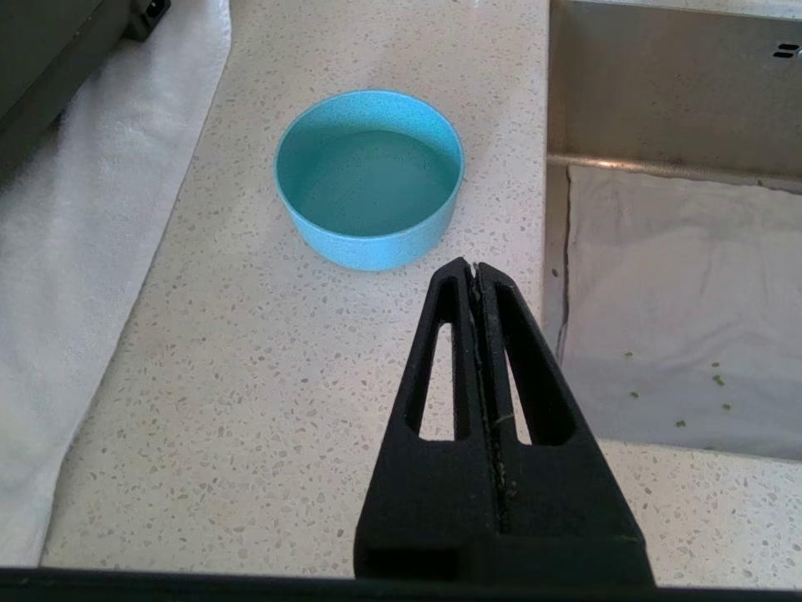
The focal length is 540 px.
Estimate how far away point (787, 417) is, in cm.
37.8
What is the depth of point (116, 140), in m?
0.37
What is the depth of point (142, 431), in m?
0.31
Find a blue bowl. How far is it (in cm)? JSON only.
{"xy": [369, 157], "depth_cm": 37.0}
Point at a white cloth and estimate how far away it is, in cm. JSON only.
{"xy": [8, 298], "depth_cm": 32.7}
